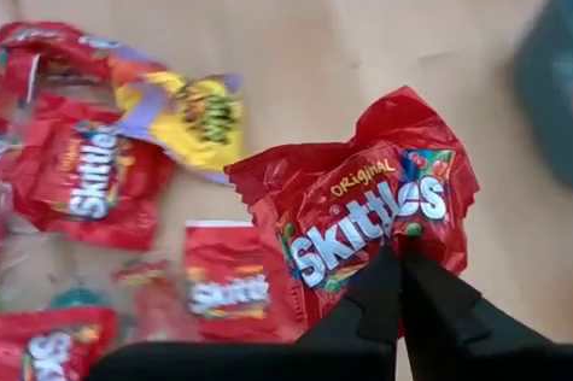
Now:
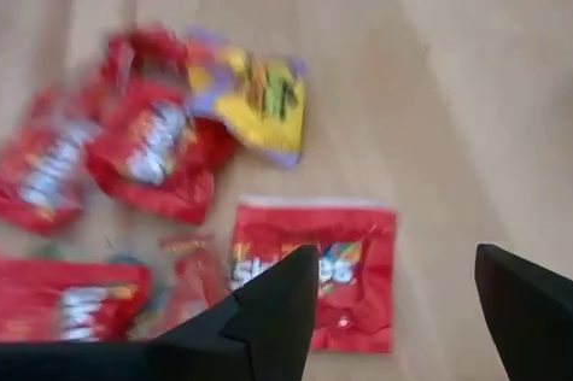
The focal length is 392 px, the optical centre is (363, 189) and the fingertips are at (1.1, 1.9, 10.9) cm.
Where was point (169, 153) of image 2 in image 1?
[108, 184]
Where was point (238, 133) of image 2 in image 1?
[178, 157]
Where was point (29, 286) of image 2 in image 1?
out of view
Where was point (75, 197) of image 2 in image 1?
out of view
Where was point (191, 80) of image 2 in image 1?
[118, 100]
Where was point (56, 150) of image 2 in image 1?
out of view
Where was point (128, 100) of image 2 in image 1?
[43, 121]
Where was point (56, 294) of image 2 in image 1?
[17, 348]
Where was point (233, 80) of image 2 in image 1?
[167, 102]
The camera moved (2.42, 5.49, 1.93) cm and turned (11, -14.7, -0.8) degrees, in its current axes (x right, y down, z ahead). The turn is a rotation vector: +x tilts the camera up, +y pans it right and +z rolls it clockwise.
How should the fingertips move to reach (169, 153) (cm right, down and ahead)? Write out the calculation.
Same point in image 1: (108, 184)
Lens distortion: small
With the camera's turn undone = (108, 184) rotated by (-11, 14.7, 0.8) degrees = (230, 254)
Shift in y = 254 - 153 = 101 px
Pixels from centre = 254 - 189 = 65 px
Depth = (focal length * move down - pixels from centre * move ahead) / shift = (392 * 5.49 - 65 * 1.93) / 101 = (2152.08 - 125.45) / 101 = 2026.63 / 101 = 20.1 cm
Right of the camera = (x - centre x) * depth / focal length = (169 - 363) * 20.1 / 392 = -9.9 cm
Down from the camera = (y - centre y) * depth / focal length = (153 - 189) * 20.1 / 392 = -1.8 cm
Offset = (right, down, depth) - fingertips = (-9.9, -1.8, 20.1) - (1.1, 1.9, 10.9) = (-11.0, -3.7, 9.2) cm
Would closing now pinch that exact spot? no
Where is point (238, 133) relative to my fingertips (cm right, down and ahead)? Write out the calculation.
Same point in image 1: (178, 157)
Lens distortion: small
With the camera's turn undone = (178, 157) rotated by (-11, 14.7, 0.8) degrees = (290, 231)
Shift in y = 231 - 133 = 98 px
Pixels from centre = 231 - 189 = 42 px
Depth = (focal length * move down - pixels from centre * move ahead) / shift = (392 * 5.49 - 42 * 1.93) / 98 = (2152.08 - 81.06) / 98 = 2071.02 / 98 = 21.1 cm
Right of the camera = (x - centre x) * depth / focal length = (238 - 363) * 21.1 / 392 = -6.7 cm
Down from the camera = (y - centre y) * depth / focal length = (133 - 189) * 21.1 / 392 = -3.0 cm
Offset = (right, down, depth) - fingertips = (-6.7, -3.0, 21.1) - (1.1, 1.9, 10.9) = (-7.8, -4.9, 10.2) cm
Would closing now pinch that exact spot? no
